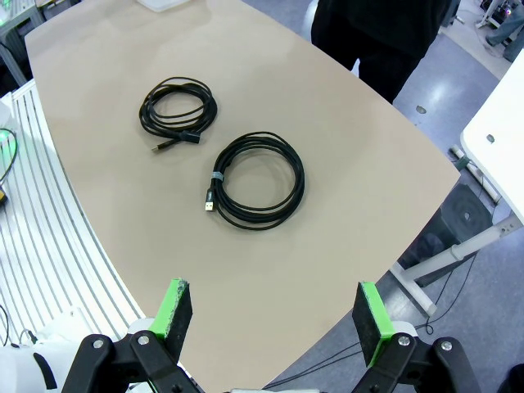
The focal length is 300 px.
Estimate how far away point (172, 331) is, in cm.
10.2
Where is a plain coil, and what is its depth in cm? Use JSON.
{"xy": [205, 115], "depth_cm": 50.5}
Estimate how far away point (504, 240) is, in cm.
143.0
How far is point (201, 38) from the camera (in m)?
0.62
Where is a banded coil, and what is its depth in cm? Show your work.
Position in the image: (295, 184)
Opposite edges: (213, 168), (303, 193)
Apparent span = sqrt((303 - 213)^2 + (193 - 168)^2) = 93 px
True span ≈ 14.2 cm
Depth = focal length * true span / apparent span = 300 * 14.2 / 93 = 45.8 cm
